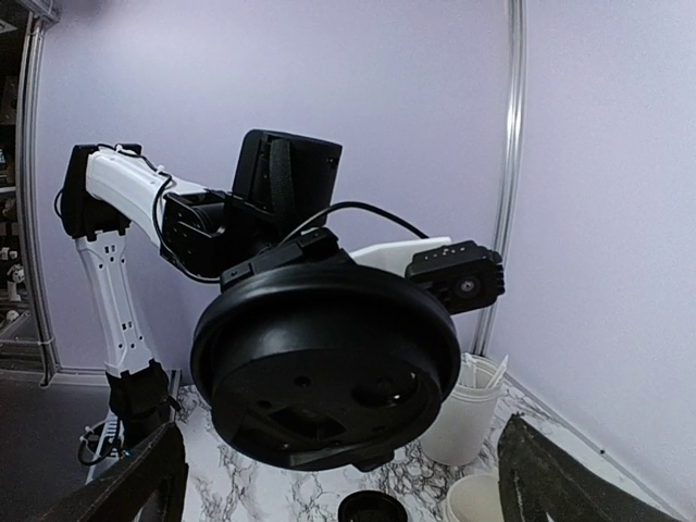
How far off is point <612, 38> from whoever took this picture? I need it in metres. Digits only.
0.507
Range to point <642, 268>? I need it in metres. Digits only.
0.505
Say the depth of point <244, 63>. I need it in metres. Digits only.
0.610
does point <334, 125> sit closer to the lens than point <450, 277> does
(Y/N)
N.
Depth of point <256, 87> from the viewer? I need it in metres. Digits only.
0.629
